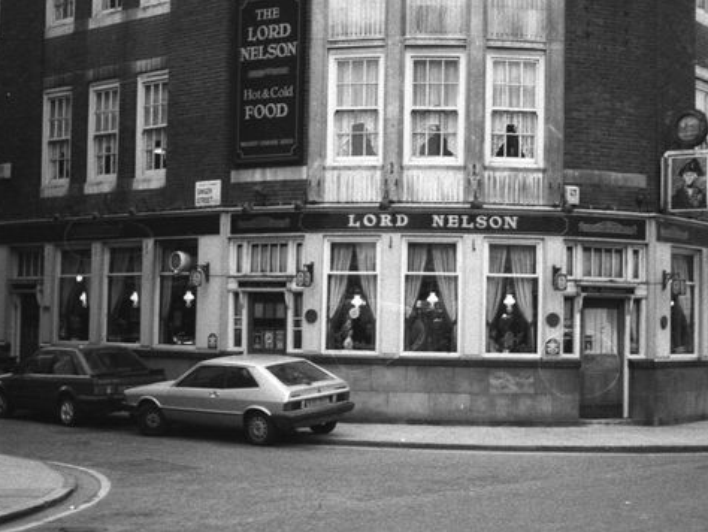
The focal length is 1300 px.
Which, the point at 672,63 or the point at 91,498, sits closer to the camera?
the point at 91,498

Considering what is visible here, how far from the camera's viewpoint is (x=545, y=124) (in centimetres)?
2486

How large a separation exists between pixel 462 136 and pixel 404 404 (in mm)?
5208

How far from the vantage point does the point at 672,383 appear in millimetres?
26347

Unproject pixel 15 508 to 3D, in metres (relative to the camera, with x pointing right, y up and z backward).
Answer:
(-3.43, -2.46, -13.52)

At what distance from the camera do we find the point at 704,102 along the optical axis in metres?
28.2

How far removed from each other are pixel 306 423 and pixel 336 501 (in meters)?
6.30

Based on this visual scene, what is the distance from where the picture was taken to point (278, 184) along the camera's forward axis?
25.9 m

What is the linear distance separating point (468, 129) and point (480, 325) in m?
3.74

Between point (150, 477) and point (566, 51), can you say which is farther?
point (566, 51)

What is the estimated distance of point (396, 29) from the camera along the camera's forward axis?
24897 mm

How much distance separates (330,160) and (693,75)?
817 cm

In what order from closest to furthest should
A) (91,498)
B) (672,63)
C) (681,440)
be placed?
(91,498) < (681,440) < (672,63)

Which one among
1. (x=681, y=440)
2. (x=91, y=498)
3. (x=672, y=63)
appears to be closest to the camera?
(x=91, y=498)

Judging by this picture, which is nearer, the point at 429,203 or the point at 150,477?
the point at 150,477

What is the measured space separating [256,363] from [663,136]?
33.0 feet

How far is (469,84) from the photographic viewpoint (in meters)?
24.8

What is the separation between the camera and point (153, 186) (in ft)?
93.3

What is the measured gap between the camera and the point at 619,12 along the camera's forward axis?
25268 mm

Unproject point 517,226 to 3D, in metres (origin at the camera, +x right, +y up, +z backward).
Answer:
(3.10, 0.75, -24.48)

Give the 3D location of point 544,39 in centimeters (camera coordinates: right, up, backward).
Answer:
(368, 438, -2488)

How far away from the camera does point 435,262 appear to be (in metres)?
24.8

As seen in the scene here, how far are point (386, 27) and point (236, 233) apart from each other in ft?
17.0
